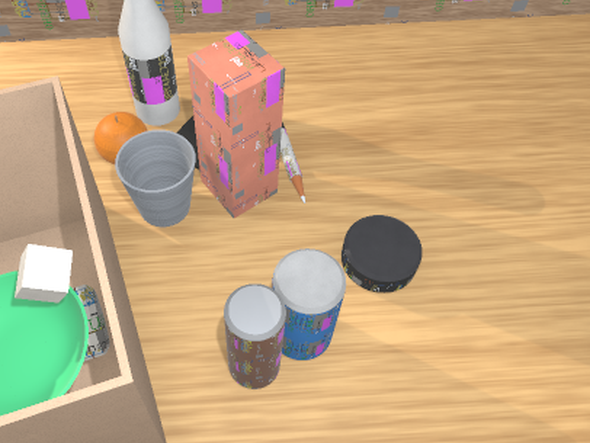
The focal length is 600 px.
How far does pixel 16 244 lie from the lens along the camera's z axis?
0.677 meters

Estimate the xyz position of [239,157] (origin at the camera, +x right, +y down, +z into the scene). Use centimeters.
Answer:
(-5.9, -6.7, 63.1)

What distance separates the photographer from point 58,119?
0.564m

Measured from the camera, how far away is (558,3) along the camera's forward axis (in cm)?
113.5

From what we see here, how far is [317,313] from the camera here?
1.740 ft

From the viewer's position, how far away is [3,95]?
51.6cm

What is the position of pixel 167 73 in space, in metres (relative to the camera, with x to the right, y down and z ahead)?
(-0.158, -0.184, 0.732)

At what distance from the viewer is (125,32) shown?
2.208 feet

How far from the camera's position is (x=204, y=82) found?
576mm

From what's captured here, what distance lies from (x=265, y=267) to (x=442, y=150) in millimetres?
289

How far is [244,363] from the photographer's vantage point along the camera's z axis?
1.801 feet
